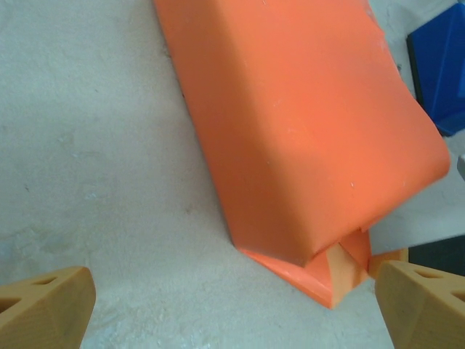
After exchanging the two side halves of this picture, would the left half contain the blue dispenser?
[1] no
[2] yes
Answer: 2
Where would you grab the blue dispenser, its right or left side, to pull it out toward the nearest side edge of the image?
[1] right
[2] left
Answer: 1
